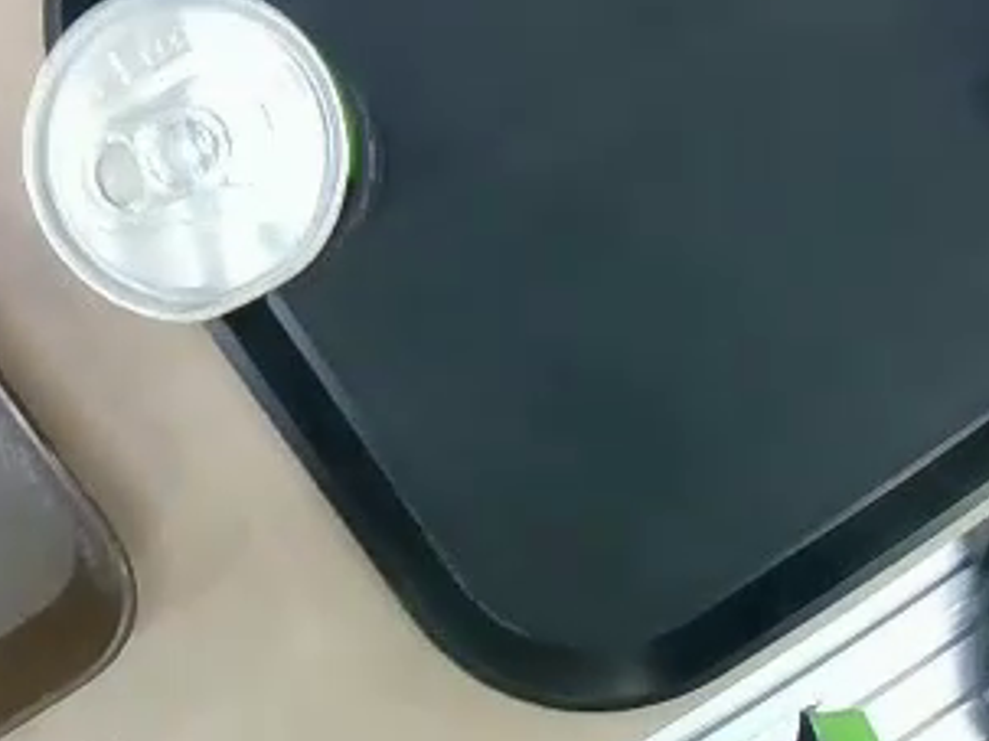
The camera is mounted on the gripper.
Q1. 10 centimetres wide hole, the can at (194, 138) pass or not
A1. yes

